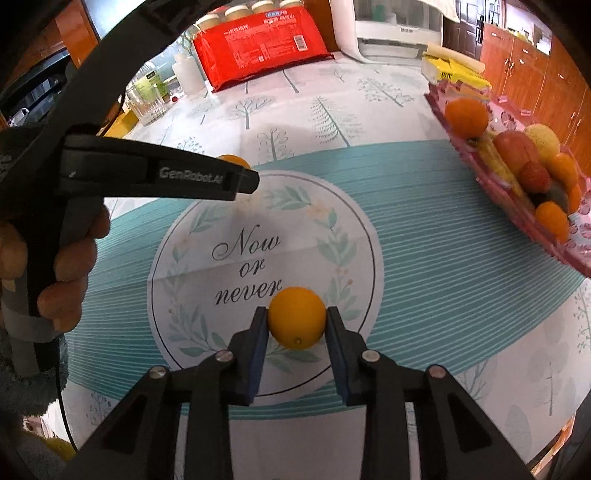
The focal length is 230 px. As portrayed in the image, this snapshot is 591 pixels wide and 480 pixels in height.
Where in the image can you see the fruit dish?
(546, 236)

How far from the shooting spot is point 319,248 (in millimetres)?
169

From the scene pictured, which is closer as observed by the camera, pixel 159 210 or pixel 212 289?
pixel 212 289

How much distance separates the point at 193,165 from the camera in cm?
7.3

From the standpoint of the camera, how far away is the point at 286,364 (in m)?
0.13

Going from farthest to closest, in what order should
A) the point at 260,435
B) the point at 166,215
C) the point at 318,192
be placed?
the point at 166,215
the point at 318,192
the point at 260,435

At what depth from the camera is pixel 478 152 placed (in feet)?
0.32

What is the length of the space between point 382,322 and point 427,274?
0.162ft

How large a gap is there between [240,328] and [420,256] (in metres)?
0.14

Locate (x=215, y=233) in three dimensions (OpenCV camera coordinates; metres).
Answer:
(-0.072, -0.019, 0.192)

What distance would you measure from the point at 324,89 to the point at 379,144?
0.592 feet

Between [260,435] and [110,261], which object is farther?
[110,261]

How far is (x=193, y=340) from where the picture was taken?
15.0 cm

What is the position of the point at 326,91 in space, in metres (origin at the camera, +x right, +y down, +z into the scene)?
(0.050, -0.264, 0.295)

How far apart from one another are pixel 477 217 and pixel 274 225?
0.18 m

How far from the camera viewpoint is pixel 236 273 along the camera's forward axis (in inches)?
6.72

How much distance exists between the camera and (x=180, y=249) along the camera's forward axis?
0.19 metres

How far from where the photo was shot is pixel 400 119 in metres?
0.23
